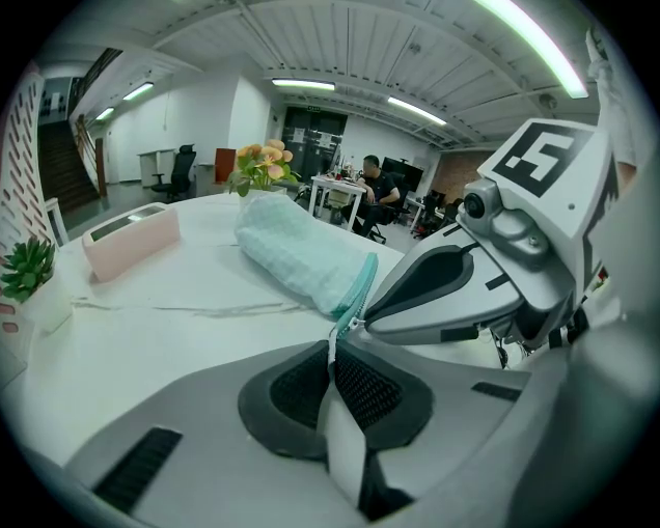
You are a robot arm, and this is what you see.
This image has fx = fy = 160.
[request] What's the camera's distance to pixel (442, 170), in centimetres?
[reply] It's roughly 346.3 cm from the lens.
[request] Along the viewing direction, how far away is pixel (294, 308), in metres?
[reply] It's about 0.138 m away.
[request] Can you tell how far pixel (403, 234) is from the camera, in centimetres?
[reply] 319.7 cm, roughly.
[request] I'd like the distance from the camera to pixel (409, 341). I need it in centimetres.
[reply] I'd say 9.2 cm.
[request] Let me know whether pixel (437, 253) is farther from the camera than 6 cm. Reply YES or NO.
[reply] YES
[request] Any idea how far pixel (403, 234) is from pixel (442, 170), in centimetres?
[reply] That's roughly 256.8 cm.
